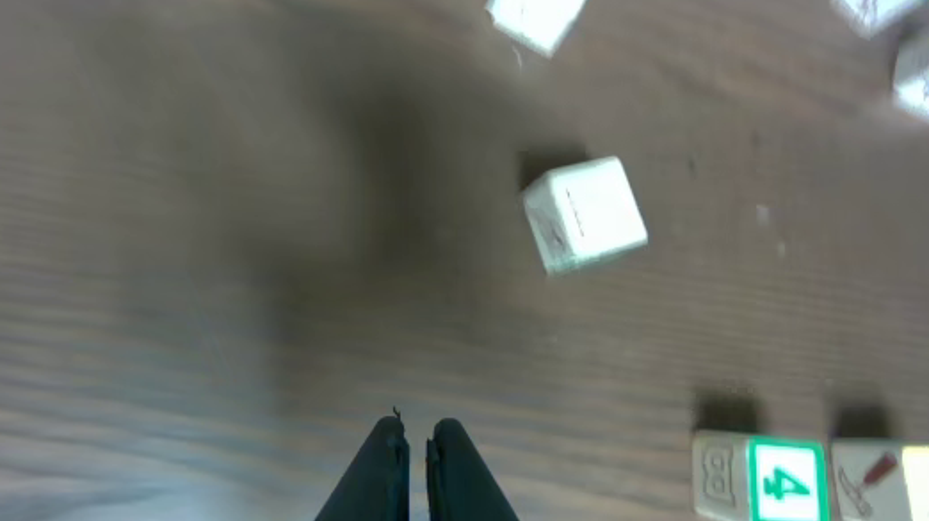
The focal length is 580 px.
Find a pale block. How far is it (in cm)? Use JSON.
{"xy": [582, 210], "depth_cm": 20.0}
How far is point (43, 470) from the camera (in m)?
0.178
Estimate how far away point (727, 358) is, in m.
0.230
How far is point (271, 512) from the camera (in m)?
0.186
